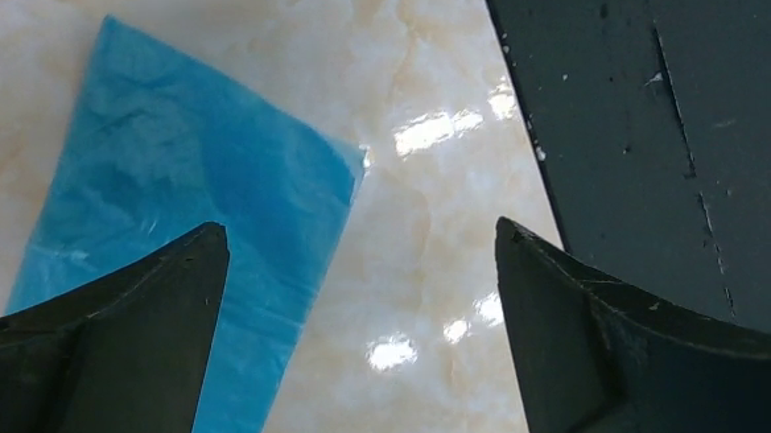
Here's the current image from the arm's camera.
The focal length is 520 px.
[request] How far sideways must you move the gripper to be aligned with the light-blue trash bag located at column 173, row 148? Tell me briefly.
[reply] Close to 7 centimetres left.
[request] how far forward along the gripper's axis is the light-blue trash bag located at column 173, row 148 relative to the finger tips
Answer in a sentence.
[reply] The light-blue trash bag located at column 173, row 148 is 6 centimetres ahead.
